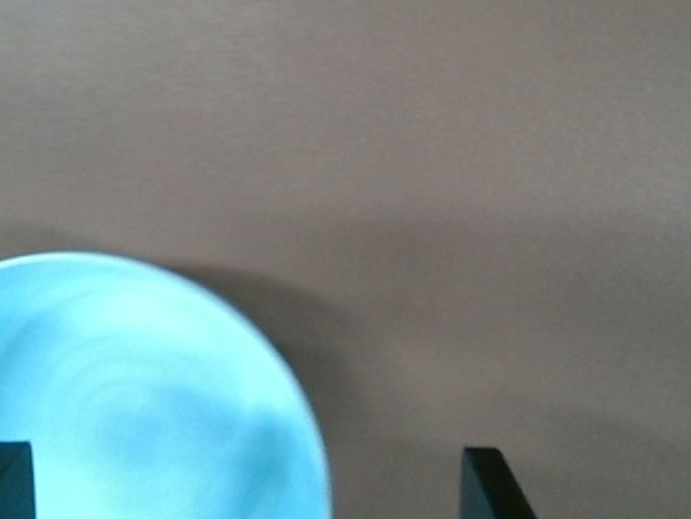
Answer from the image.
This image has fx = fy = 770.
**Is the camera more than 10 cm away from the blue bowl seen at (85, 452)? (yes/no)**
yes

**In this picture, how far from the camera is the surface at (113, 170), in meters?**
That's 0.214 m.

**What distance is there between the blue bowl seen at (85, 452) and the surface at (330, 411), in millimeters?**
Estimated: 71 mm.

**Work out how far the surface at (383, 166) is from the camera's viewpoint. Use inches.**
About 8.5 in from the camera.

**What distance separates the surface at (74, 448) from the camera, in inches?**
Estimated at 8.7 in.

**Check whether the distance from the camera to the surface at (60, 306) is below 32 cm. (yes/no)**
yes

